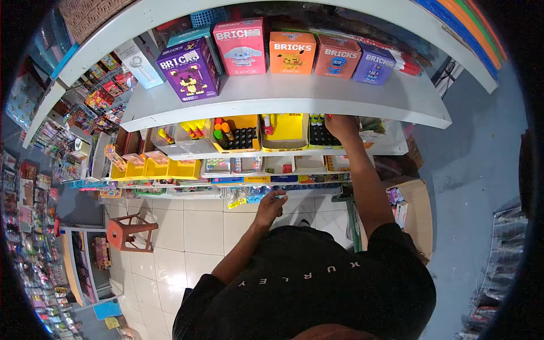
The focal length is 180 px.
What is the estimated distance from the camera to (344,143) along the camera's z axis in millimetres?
396

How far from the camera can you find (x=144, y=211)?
149.5cm

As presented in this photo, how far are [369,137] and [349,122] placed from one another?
12.8cm

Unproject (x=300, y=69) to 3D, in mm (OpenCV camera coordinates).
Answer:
(66, -199, 290)

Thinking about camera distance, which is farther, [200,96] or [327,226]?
[327,226]

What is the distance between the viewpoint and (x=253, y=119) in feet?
1.676

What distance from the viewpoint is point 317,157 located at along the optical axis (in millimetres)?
830

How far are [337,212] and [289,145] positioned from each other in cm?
115.5

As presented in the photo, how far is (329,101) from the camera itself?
298 mm

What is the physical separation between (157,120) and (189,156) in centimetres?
25.1

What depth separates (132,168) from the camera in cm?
83.8

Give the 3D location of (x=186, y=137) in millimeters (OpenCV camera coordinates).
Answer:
(-266, -119, 530)

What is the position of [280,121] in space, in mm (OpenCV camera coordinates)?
(45, -167, 549)

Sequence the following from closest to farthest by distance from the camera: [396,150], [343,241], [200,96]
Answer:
[200,96], [396,150], [343,241]

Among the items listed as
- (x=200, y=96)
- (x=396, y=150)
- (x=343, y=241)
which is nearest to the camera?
(x=200, y=96)

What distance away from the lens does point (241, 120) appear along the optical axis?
51.6 cm

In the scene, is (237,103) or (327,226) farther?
(327,226)

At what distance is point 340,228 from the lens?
1395mm

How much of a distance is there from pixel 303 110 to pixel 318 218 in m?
1.293

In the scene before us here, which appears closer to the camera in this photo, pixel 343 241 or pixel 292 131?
pixel 292 131

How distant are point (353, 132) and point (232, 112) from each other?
28.5 cm

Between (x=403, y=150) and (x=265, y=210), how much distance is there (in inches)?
22.19

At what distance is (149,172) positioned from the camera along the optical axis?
2.586 feet
